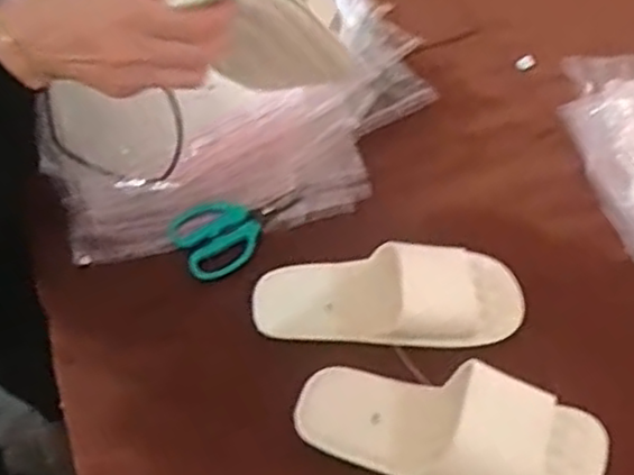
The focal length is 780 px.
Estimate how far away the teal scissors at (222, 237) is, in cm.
82.7
